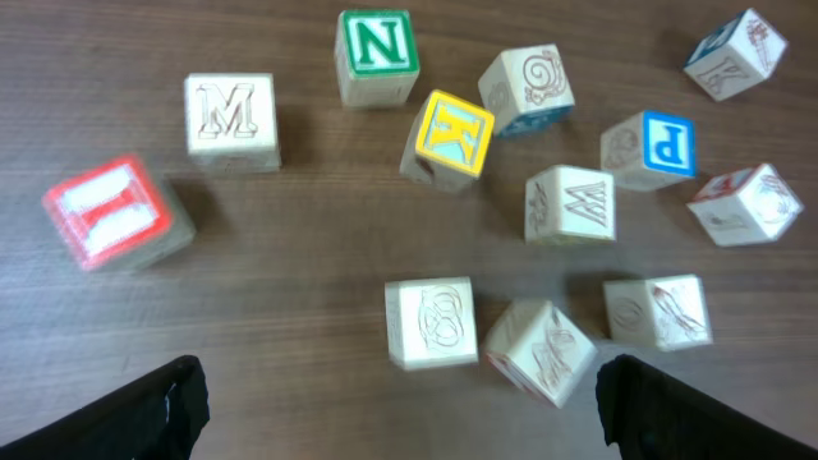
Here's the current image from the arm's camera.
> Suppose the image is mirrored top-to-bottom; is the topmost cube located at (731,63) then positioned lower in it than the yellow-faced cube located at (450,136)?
Yes
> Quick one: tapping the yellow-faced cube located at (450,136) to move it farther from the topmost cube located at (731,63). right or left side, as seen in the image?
Right
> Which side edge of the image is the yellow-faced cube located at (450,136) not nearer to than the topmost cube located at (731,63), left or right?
Right
